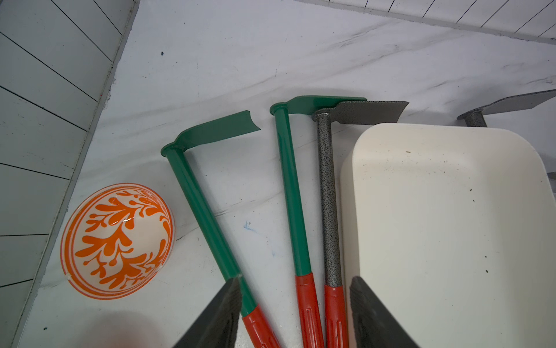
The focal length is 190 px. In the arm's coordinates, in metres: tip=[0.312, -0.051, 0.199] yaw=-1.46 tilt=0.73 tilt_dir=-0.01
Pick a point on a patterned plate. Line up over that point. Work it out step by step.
Patterned plate: pixel (117, 241)
Where the gripper would land: (272, 249)
Offset right in the image ≈ -0.194 m
Offset up in the image ≈ 0.013 m
Image right, in the arm's axes = (cos(yaw), sin(yaw)) = (cos(-1.46), sin(-1.46)) = (0.111, -0.994)
Image up, in the arm's axes = (-sin(yaw), cos(yaw)) = (0.994, 0.111)
Move = offset right × image right + offset up × image up = -0.194 × (0.111, -0.994) + 0.013 × (0.994, 0.111) = (-0.009, 0.194) m
New position = tip + move = (0.312, -0.051) + (-0.009, 0.194) = (0.303, 0.143) m
Distance to move = √((-0.009)² + 0.194²) = 0.194 m
Already lined up (within 0.02 m)? 0.194 ≥ 0.02, so no
